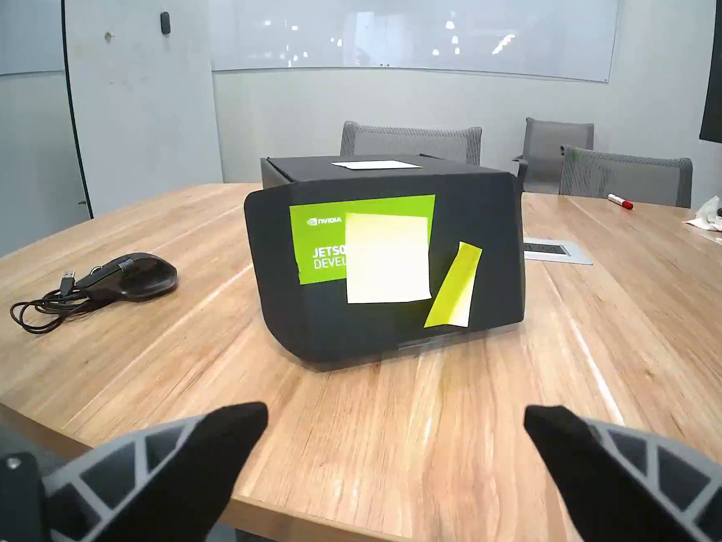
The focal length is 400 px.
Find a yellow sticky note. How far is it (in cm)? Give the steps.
Pixel: (386, 248)
Edges: (385, 214), (388, 302)
Apparent span = sqrt((388 - 385)^2 + (302 - 214)^2) = 88 px
Real span: about 7.5 cm
Depth = focal length * real span / apparent span = 400 * 7.5 / 88 = 34.1 cm
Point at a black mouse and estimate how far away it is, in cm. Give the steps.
Pixel: (136, 277)
Edges: (82, 278), (177, 275)
Apparent span = sqrt((177 - 82)^2 + (278 - 275)^2) = 95 px
Real span: about 11.1 cm
Depth = focal length * real span / apparent span = 400 * 11.1 / 95 = 46.7 cm
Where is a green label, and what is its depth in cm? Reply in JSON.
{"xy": [317, 223], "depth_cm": 32.5}
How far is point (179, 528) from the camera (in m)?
0.073
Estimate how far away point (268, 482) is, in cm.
24.7
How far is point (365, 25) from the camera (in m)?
2.531
